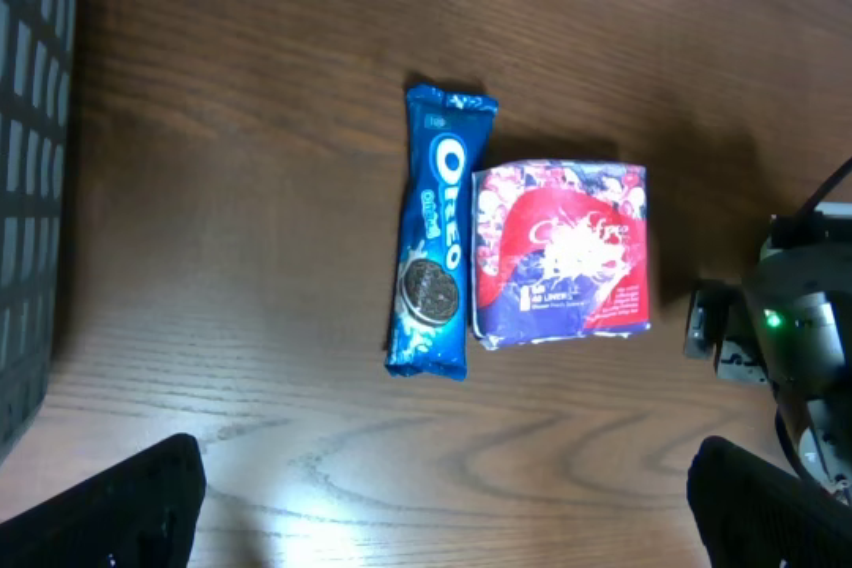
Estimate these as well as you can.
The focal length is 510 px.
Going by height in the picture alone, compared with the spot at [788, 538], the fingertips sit higher.
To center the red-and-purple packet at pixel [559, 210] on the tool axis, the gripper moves 8cm to the right and 3cm down.
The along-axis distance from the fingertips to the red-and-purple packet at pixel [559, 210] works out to 25cm.
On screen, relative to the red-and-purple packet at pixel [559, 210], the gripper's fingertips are lower.
